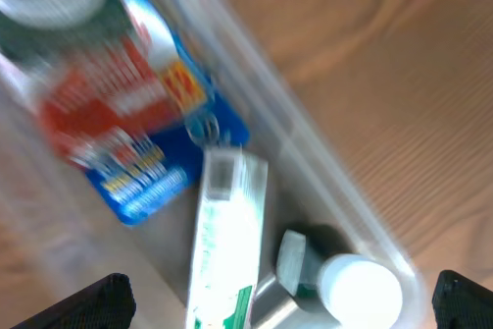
<question>How big is the sideways gap from the hand to the white cap at x=359, y=287, and which way, in cm? Leave out the unit. Count left as positive.</question>
<answer>-3.5</answer>
<question>From the tips of the fingers, how far forward along the approach axis is the white cap at x=359, y=287, in cm? Leave out the unit.</question>
<answer>2.8</answer>
<question>Is the container at x=34, y=191 still farther away than 20 cm along the line the tool tip is pointing? (yes/no)</question>
<answer>no</answer>
<question>How far to the side of the end effector does the container at x=34, y=191 lie, in cm? Leave out the unit. Positive means left.</question>
<answer>+17.0</answer>
